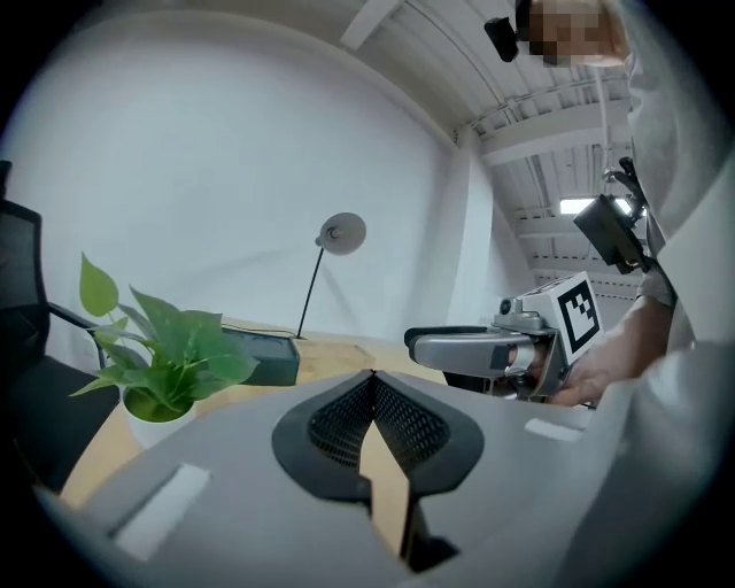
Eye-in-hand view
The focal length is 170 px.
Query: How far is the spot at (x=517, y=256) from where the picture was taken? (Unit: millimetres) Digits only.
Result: 2678
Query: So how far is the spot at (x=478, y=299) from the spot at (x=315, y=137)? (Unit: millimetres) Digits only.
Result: 1635
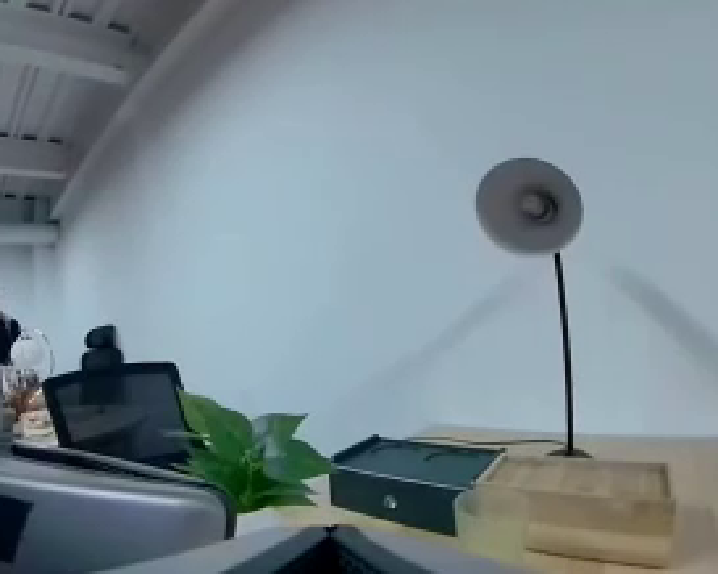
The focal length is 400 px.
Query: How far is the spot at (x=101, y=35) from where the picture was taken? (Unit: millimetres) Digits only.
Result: 1930
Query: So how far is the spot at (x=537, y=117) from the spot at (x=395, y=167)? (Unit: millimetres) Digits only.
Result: 391
